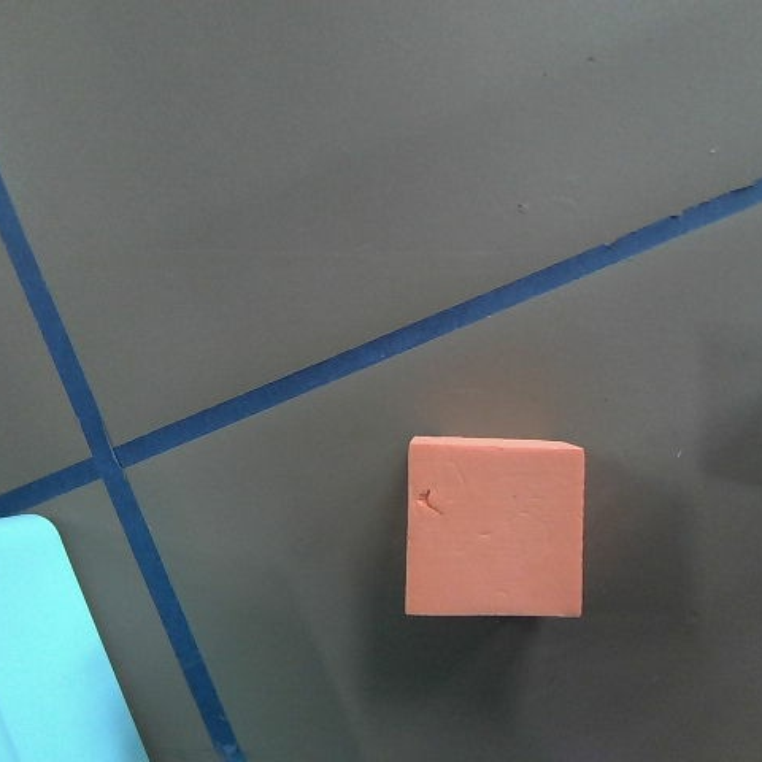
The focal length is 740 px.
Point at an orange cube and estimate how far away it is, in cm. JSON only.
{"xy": [494, 504], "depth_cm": 26.2}
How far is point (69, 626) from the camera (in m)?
0.29
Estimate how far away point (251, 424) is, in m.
0.32
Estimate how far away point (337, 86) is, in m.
0.32
